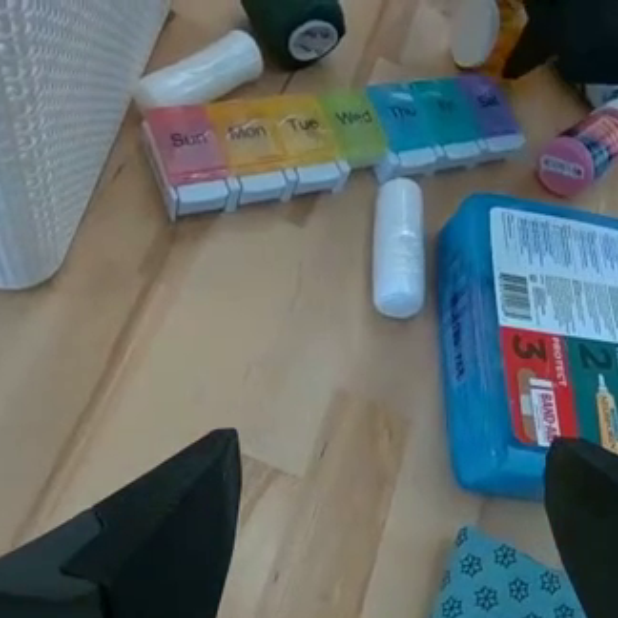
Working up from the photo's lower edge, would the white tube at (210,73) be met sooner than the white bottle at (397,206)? no
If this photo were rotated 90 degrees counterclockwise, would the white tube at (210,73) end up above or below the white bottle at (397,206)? below
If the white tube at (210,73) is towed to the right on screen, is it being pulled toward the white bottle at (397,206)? yes
